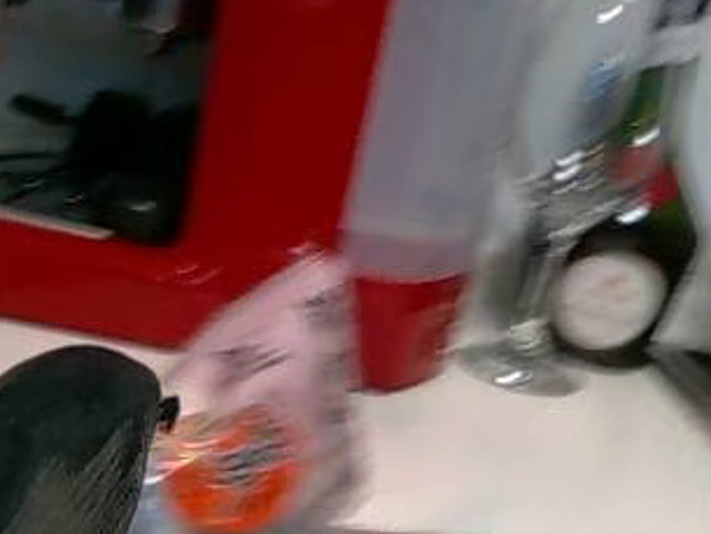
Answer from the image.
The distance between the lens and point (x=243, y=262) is 399 mm.
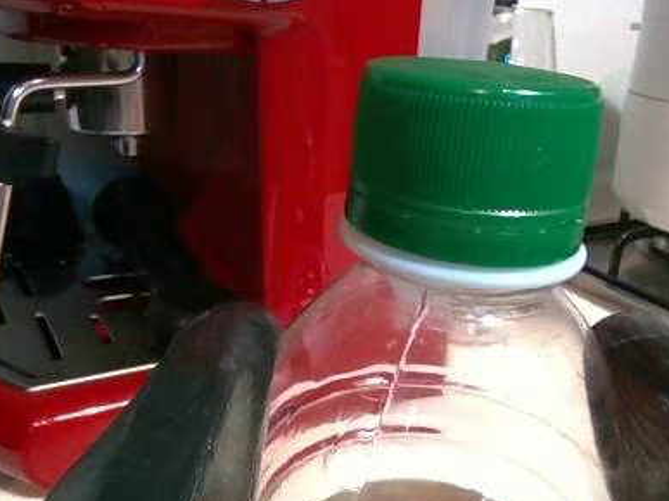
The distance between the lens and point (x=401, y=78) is 74 mm.
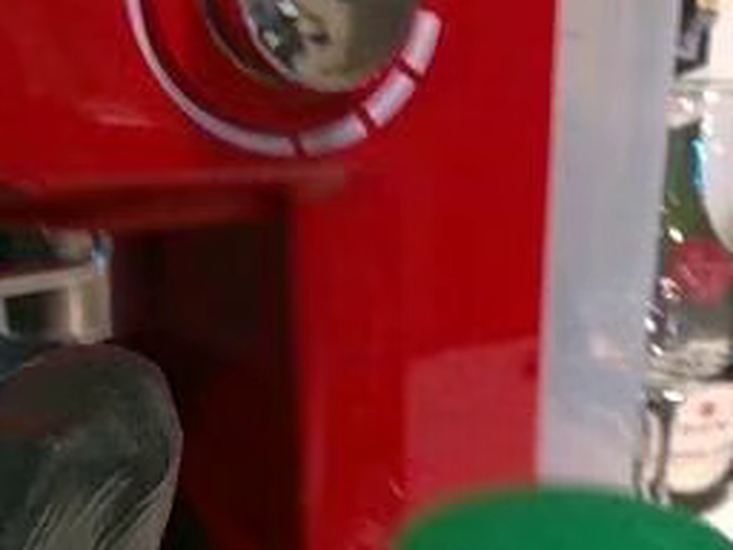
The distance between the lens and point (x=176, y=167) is 235 mm.
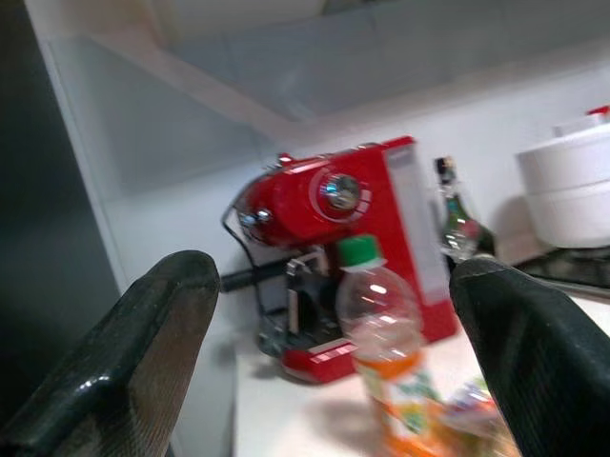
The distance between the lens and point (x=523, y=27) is 836 mm.
